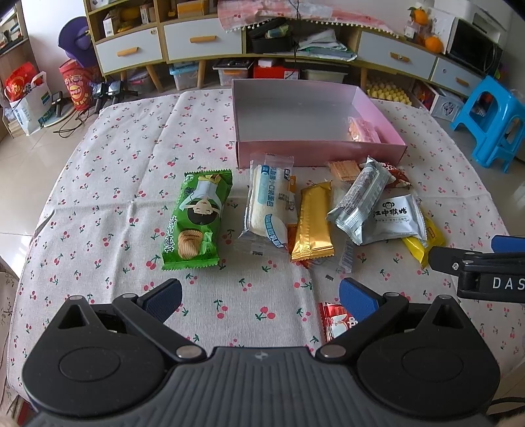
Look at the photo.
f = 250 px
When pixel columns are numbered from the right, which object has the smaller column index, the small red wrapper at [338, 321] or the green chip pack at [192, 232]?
the small red wrapper

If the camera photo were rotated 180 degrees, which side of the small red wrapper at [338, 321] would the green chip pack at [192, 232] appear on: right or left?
right

